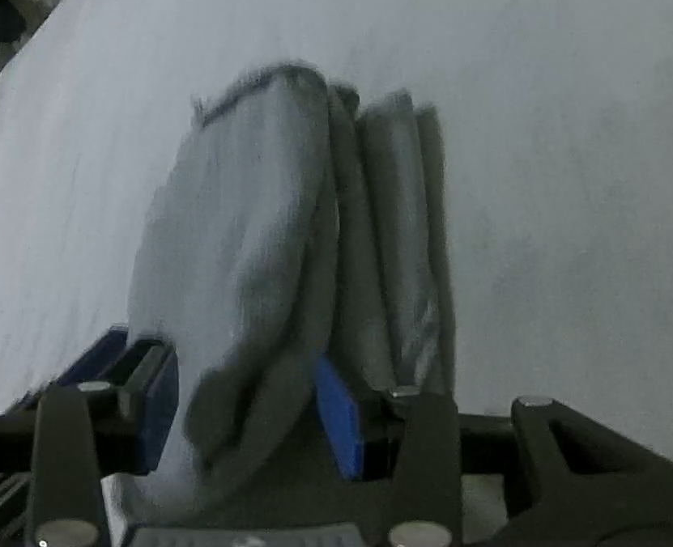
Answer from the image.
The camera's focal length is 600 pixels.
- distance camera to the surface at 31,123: 98.2 centimeters
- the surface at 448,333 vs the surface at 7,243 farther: the surface at 7,243
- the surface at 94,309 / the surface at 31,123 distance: 71.3 centimeters
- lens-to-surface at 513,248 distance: 19.8 centimeters
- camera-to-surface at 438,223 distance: 22.8 centimeters
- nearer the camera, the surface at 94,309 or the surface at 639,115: the surface at 639,115
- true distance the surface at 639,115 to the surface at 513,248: 6.2 centimeters
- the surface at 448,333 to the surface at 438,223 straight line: 4.5 centimeters
